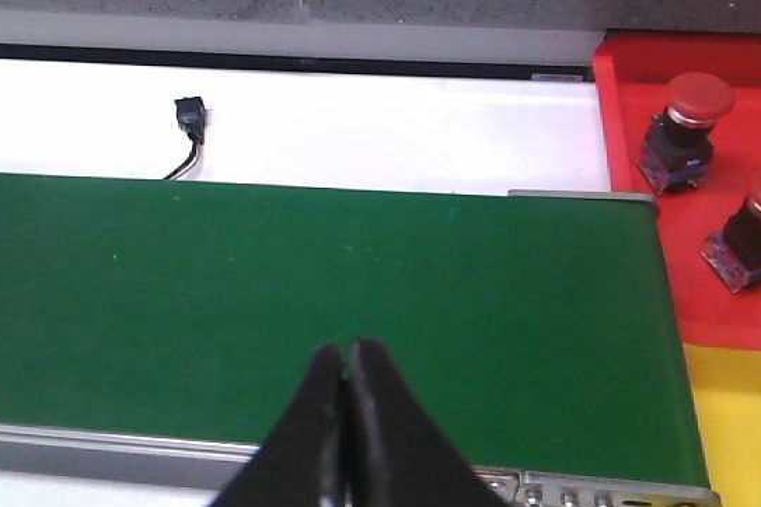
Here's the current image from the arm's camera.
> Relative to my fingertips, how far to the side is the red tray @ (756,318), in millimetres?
Just about 231 mm right.
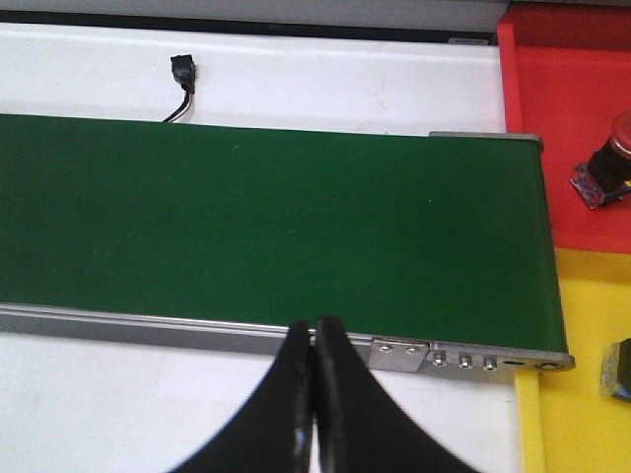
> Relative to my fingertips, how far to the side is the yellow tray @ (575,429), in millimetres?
Just about 165 mm right.
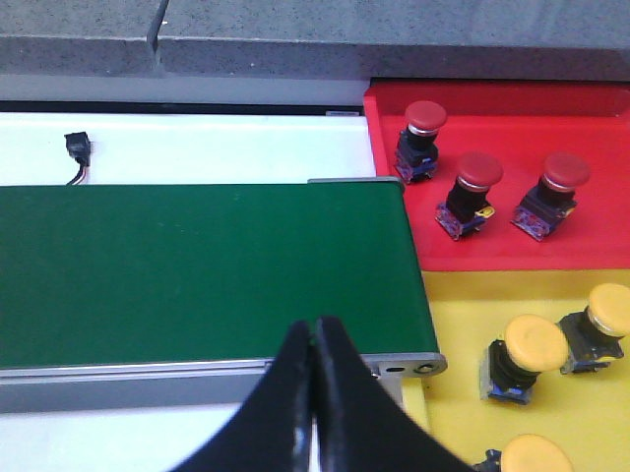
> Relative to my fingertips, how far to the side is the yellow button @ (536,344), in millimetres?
Just about 133 mm right.
